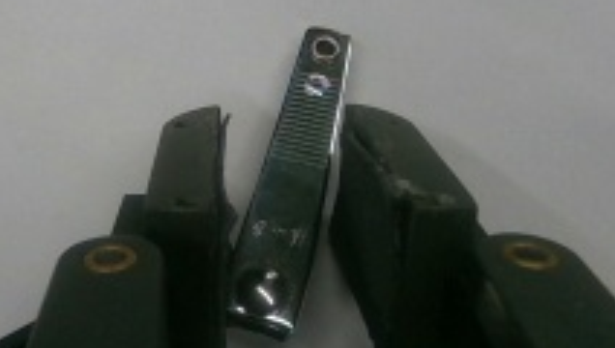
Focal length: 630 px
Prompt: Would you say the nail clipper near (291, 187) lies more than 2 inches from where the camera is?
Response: yes

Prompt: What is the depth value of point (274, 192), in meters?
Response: 0.094 meters

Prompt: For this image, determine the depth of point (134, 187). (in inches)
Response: 4.4 inches

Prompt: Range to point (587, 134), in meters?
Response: 0.114 meters

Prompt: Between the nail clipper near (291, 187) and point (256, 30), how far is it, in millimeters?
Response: 41 millimeters

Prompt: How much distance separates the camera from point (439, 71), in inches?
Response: 4.7 inches

